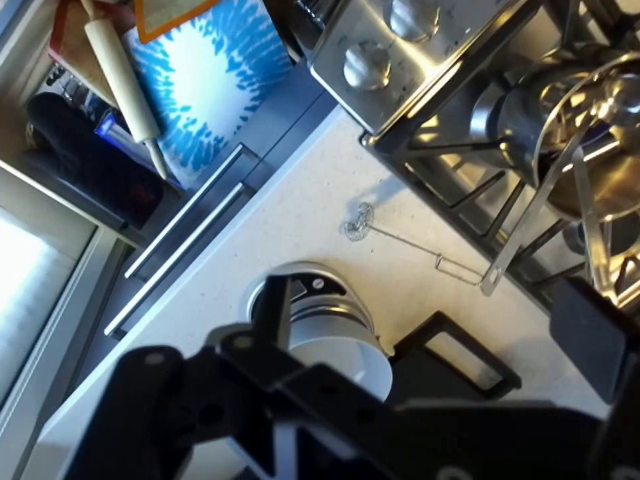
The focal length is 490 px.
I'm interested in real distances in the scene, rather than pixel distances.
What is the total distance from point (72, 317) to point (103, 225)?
0.909ft

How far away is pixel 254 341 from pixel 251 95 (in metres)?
1.031

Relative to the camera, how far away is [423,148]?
1.830 feet

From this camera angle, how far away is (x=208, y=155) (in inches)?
44.82

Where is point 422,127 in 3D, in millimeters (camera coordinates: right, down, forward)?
(121, -133, 575)

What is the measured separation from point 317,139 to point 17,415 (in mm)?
661

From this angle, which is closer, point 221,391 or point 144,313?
point 221,391

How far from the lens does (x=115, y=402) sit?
94 mm

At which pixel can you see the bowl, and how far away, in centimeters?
[347, 356], 69.8 centimeters

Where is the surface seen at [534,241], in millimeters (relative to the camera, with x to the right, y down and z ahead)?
(314, 1, 712)

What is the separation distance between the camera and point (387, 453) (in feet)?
0.238

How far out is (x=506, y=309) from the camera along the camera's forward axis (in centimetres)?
74.8

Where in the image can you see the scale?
(331, 293)

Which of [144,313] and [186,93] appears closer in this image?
[144,313]

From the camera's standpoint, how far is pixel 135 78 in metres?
1.089

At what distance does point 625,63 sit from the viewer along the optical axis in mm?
505

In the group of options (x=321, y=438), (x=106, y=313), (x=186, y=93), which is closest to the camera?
(x=321, y=438)

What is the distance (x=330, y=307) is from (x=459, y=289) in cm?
20.1

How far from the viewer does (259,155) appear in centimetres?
76.1

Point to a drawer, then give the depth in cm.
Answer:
(7, 87), 110.0 cm
